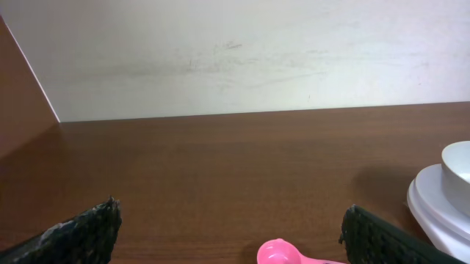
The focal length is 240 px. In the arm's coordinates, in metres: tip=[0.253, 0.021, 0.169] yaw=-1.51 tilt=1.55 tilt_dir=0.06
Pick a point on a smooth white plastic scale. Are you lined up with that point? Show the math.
Smooth white plastic scale: at (444, 223)
Spot straight below the gripper: below the image
Offset right in the image ≈ 0.212 m
Offset up in the image ≈ 0.111 m
Image right, in the arm's axes = (cos(yaw), sin(yaw)) = (cos(-1.51), sin(-1.51)) = (0.061, -0.998)
Image up, in the arm's axes = (-sin(yaw), cos(yaw)) = (0.998, 0.061)
Move = offset right * image right + offset up * image up = 0.212 * (0.061, -0.998) + 0.111 * (0.998, 0.061) = (0.124, -0.205) m
Goal = tip + move = (0.253, 0.021) + (0.124, -0.205) = (0.377, -0.184) m
Length of the move = sqrt(0.124^2 + (-0.205)^2) = 0.240 m
Lined up (within 0.02 m)? 0.240 >= 0.02, so no
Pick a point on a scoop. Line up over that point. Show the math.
Scoop: at (277, 252)
Spot straight below the gripper: below the image
Offset right in the image ≈ 0.032 m
Offset up in the image ≈ 0.098 m
Image right, in the arm's axes = (cos(yaw), sin(yaw)) = (cos(-1.51), sin(-1.51)) = (0.061, -0.998)
Image up, in the arm's axes = (-sin(yaw), cos(yaw)) = (0.998, 0.061)
Move = offset right * image right + offset up * image up = 0.032 * (0.061, -0.998) + 0.098 * (0.998, 0.061) = (0.100, -0.026) m
Goal = tip + move = (0.253, 0.021) + (0.100, -0.026) = (0.353, -0.005) m
Length of the move = sqrt(0.100^2 + (-0.026)^2) = 0.103 m
Lined up already (within 0.02 m)? 0.103 >= 0.02, so no
